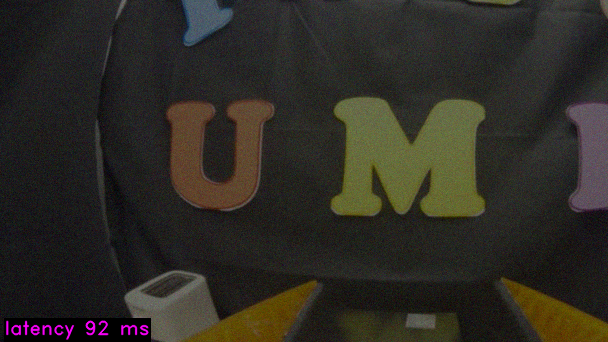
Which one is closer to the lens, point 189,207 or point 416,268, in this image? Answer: point 416,268
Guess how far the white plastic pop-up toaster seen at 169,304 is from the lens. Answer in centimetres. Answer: 61.5
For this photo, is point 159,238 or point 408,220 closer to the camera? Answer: point 408,220
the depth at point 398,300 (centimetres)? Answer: 71.6
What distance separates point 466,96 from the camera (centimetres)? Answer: 69.3
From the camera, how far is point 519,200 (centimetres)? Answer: 64.3
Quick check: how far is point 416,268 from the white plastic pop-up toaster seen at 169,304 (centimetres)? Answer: 56.5
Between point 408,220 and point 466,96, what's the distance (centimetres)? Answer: 36.2
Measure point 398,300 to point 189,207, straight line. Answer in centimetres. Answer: 59.1
